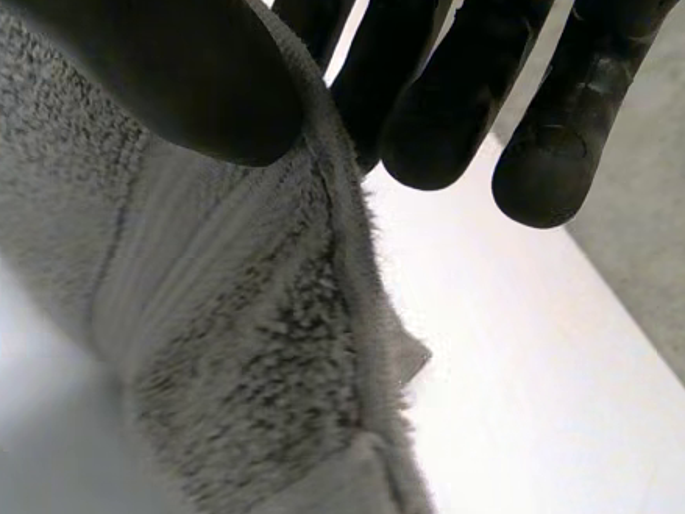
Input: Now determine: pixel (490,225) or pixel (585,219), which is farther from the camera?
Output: pixel (585,219)
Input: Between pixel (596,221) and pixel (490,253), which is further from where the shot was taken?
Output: pixel (596,221)
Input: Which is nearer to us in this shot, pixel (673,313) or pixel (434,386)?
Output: pixel (434,386)
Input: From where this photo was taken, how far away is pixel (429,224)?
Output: 53.0 cm
